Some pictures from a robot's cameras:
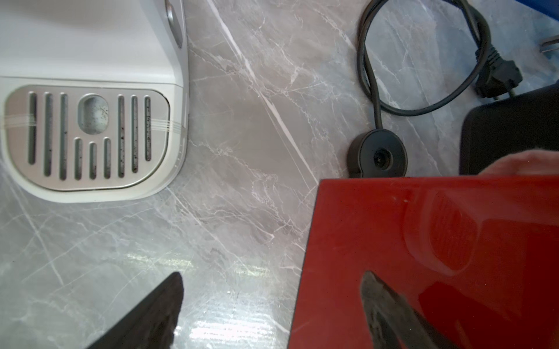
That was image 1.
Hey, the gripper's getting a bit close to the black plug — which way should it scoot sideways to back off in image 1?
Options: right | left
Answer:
left
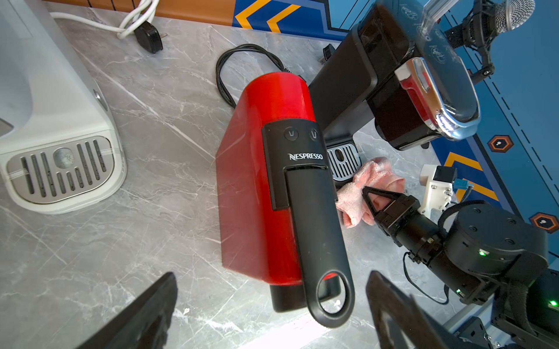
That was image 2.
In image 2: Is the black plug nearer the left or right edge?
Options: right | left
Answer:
left
